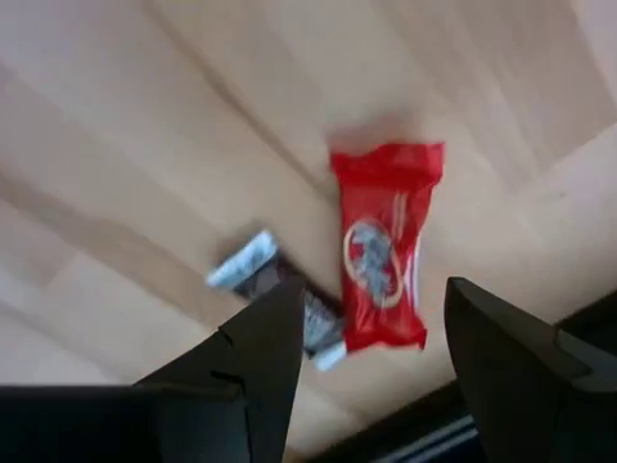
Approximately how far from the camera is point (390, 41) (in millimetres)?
123

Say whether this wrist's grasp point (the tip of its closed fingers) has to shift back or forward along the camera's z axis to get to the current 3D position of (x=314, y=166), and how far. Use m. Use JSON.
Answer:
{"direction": "forward", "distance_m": 0.039}

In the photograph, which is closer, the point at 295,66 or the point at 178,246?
the point at 295,66

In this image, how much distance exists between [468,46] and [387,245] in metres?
0.07

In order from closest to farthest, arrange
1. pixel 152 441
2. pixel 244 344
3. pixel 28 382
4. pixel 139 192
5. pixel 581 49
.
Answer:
pixel 152 441, pixel 244 344, pixel 581 49, pixel 139 192, pixel 28 382

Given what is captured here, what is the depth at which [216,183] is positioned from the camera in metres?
0.15

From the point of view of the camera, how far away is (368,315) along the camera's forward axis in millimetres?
163

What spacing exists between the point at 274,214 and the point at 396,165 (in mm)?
50

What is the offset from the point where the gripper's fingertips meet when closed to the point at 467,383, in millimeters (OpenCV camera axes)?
(15, 16, -18)

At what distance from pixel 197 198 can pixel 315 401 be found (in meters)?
0.13

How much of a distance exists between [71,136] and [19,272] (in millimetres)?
67

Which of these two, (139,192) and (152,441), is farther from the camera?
(139,192)

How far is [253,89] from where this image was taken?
0.13 metres

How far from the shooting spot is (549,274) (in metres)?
0.17

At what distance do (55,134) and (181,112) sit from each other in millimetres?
42

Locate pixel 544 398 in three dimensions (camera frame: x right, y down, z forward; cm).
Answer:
(3.6, 2.6, 6.1)

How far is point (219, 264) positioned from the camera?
0.17 metres

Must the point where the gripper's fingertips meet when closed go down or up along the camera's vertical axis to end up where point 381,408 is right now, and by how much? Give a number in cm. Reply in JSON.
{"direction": "down", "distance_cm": 8.0}

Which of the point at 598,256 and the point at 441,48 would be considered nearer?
the point at 441,48

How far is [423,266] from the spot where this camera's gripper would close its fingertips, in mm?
70

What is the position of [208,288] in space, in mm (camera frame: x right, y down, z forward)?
(-41, 24, 178)

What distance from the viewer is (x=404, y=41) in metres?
0.12

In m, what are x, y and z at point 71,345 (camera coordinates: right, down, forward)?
(-0.106, 0.051, 0.198)

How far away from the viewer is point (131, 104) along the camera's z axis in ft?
0.44

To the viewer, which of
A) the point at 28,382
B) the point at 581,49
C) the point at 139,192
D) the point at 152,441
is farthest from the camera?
the point at 28,382

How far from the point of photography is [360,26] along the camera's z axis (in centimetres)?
12.1

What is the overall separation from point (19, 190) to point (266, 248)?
0.09 metres
